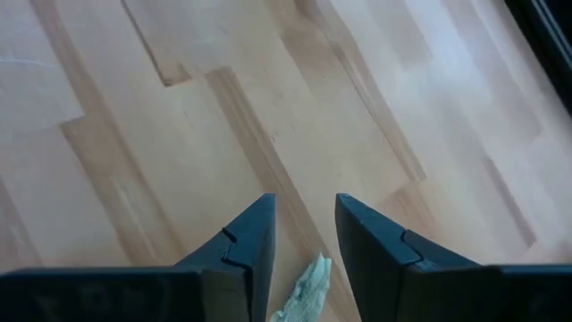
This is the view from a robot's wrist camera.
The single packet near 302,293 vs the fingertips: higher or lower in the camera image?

lower

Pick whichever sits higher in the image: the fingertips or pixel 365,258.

the fingertips

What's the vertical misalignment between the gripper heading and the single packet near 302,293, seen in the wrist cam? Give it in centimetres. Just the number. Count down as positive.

7.3

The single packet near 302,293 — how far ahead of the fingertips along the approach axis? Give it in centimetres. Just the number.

3.2

